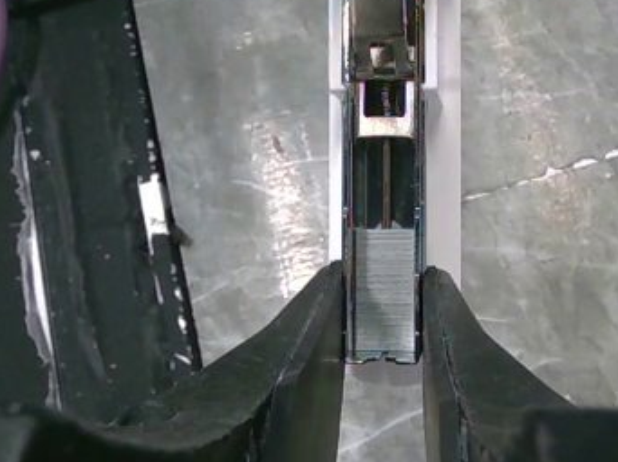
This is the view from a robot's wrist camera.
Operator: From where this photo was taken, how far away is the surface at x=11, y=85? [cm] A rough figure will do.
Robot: 37 cm
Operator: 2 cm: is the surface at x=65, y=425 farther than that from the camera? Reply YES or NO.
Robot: YES
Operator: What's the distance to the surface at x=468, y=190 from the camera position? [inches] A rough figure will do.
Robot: 12 in
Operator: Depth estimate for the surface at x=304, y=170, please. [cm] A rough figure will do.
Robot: 33 cm
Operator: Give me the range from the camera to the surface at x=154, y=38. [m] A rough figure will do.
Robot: 0.36 m
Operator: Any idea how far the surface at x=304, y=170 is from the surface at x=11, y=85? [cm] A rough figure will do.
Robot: 16 cm
